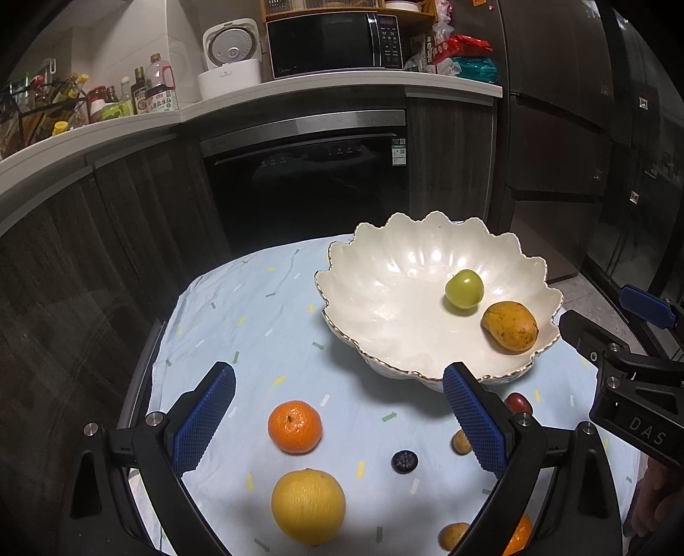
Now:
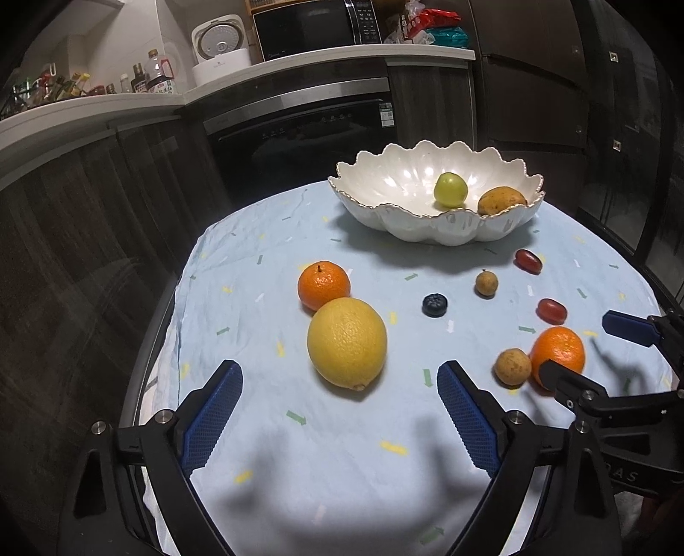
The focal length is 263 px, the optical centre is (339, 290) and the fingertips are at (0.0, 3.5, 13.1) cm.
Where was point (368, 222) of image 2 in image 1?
[353, 350]
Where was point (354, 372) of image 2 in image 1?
[309, 537]
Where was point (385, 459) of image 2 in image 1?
out of view
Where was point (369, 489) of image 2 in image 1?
out of view
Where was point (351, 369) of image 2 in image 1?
[306, 539]
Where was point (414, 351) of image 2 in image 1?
[372, 509]
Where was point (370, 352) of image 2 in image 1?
[325, 529]
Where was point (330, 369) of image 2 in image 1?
[288, 533]
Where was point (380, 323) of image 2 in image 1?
[339, 503]
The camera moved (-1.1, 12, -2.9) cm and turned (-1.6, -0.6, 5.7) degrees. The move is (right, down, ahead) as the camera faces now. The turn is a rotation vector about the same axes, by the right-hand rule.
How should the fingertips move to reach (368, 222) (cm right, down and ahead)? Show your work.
Match in image 1: (353, 350)
Lens distortion: small
Without the rotation = (353, 350) rotated by (1.6, 0.6, -5.7) degrees = (361, 341)
Disparity in y = 341 - 222 = 119 px
Pixels from centre = 341 - 290 = 51 px
Depth = (focal length · move down - pixels from centre · move ahead) / disparity = (263 · 12 - 51 · (-2.9)) / 119 = (3156 - (-147.9)) / 119 = 3303.9 / 119 = 27.8 cm
Right of the camera ≈ 3.2 cm
Down from the camera ≈ -7.4 cm
Offset = (right, down, depth) - fingertips = (3.2, -7.4, 27.8) - (0.0, 3.5, 13.1) = (3.2, -10.9, 14.7) cm
Would the fingertips close on that exact spot? no
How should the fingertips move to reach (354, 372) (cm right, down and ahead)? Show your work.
Match in image 1: (309, 537)
Lens distortion: too large to triangulate
Depth ≈ 14.9 cm
Right of the camera ≈ 0.9 cm
Down from the camera ≈ 4.9 cm
Offset = (right, down, depth) - fingertips = (0.9, 4.9, 14.9) - (0.0, 3.5, 13.1) = (0.9, 1.4, 1.8) cm
Would the fingertips close on that exact spot? no
